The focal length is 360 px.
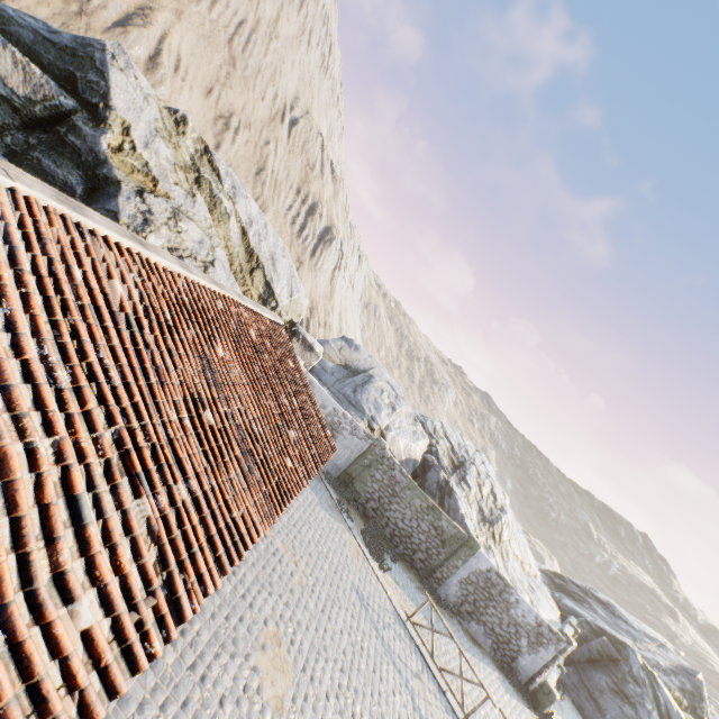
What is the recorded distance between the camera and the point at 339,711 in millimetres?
7672

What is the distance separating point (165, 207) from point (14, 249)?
10993 mm

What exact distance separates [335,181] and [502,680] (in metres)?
56.4

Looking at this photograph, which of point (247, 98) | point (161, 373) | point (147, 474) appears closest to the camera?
point (147, 474)

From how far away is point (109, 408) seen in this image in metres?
3.26

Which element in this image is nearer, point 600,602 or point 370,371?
point 370,371

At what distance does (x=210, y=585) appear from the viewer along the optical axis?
3447mm

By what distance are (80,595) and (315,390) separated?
15.1 metres

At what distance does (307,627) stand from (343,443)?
9.39 m

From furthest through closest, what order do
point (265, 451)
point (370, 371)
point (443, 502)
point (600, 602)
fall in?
point (600, 602)
point (370, 371)
point (443, 502)
point (265, 451)

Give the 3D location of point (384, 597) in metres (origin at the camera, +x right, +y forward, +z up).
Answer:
(0.92, 13.08, -8.64)

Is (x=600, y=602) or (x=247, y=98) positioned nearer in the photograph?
(x=600, y=602)

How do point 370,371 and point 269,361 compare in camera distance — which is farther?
point 370,371

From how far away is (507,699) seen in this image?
47.6ft

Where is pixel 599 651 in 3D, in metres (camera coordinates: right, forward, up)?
(15.25, 22.86, -18.54)

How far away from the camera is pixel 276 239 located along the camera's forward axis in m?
18.7

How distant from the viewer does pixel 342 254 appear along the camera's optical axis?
48000mm

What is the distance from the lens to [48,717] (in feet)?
6.42

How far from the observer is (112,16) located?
25.1m

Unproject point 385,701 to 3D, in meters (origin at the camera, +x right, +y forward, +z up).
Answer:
(0.66, 8.99, -8.56)

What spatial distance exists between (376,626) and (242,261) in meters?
14.9

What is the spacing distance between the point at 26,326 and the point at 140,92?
14.6 metres

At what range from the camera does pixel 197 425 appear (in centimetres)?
442
